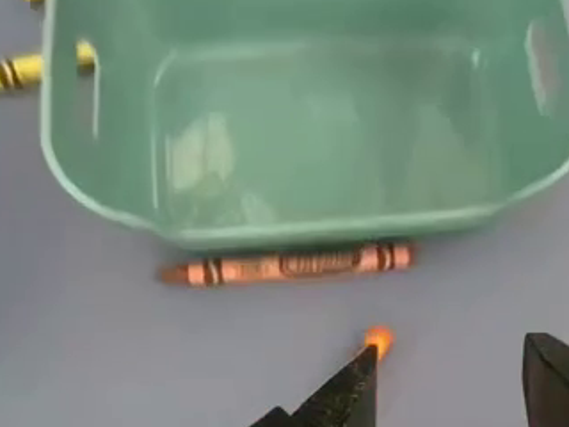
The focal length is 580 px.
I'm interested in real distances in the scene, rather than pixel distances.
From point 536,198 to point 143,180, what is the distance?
0.149 metres

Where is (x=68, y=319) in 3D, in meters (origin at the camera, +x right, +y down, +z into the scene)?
(-0.074, 0.037, 0.214)

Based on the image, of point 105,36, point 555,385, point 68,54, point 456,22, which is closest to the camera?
point 555,385

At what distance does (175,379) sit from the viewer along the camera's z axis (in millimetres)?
203

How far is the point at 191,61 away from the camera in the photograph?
241 millimetres

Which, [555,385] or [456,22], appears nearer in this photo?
[555,385]

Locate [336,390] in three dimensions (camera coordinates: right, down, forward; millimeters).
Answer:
(7, 25, 78)

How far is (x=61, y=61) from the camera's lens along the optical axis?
0.181m

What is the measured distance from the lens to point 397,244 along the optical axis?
205 mm

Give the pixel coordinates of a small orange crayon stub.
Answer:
[376, 344]

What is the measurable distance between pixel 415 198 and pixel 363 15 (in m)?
0.074

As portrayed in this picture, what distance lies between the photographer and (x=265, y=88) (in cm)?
23.7

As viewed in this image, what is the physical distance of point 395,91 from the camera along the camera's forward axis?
0.234 meters

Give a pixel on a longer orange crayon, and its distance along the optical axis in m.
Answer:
(285, 267), 0.206 m

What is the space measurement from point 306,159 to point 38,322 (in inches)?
4.38

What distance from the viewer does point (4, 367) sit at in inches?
8.24

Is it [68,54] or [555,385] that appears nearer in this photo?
[555,385]

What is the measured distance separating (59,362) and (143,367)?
2.8cm

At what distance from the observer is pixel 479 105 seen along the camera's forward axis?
8.97 inches
